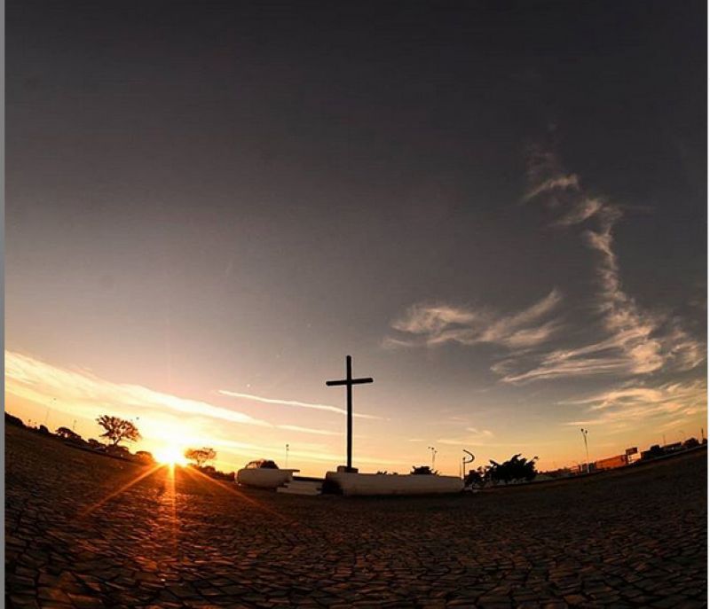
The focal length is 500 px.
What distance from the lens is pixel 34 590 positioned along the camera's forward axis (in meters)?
3.62

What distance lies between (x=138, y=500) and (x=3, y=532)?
6.51 meters

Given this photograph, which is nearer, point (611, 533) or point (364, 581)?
point (364, 581)

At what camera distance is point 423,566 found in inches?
217

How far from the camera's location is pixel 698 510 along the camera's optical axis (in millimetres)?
7004

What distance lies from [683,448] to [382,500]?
1745 centimetres

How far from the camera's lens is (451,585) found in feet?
15.4

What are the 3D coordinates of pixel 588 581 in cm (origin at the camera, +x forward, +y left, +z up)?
(449, -211, -250)

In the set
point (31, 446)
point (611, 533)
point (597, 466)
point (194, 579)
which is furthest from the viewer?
point (597, 466)

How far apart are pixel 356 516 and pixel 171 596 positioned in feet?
21.6

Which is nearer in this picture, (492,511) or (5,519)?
(5,519)

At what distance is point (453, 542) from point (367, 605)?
3.32m

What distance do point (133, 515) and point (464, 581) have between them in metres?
5.11

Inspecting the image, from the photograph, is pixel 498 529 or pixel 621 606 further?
pixel 498 529

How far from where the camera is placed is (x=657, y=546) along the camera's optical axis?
5355mm

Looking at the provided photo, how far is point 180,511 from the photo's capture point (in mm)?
8625

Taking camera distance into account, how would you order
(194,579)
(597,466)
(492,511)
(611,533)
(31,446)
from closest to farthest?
(194,579) → (611,533) → (492,511) → (31,446) → (597,466)

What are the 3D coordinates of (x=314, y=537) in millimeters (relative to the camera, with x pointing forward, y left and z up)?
(7383, 598, -3454)

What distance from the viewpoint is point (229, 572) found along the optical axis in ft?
16.4

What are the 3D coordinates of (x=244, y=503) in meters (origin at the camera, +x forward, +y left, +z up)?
(11.59, 2.57, -4.62)

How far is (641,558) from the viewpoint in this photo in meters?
4.99

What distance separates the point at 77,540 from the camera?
17.1 feet

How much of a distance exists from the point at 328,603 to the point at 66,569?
88.6 inches
